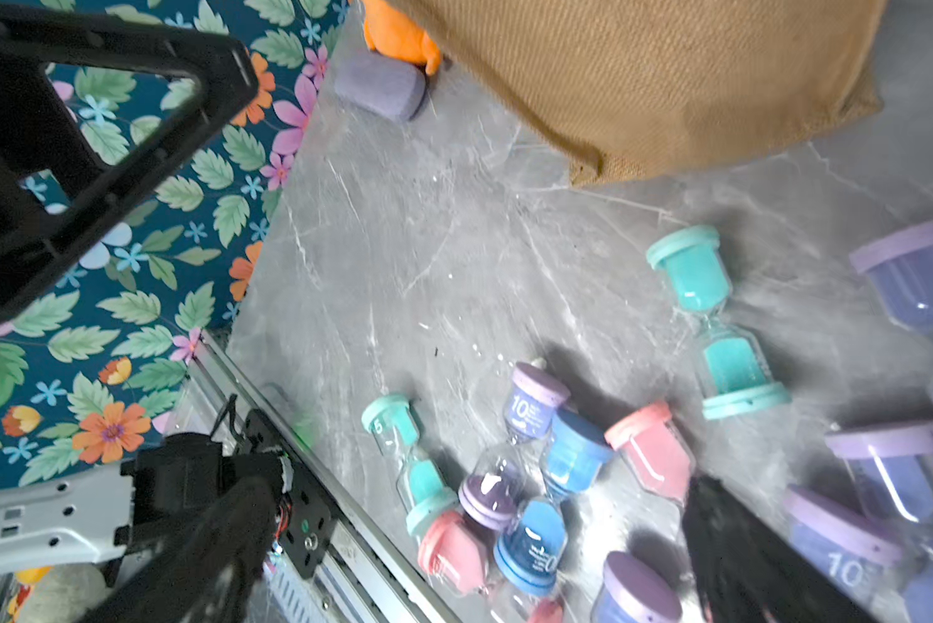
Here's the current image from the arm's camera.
Is the tool tip left of the tan jute canvas bag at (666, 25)? -> Yes.
if the hand moves 10cm straight ahead, does it still fall short of the tan jute canvas bag -> Yes.
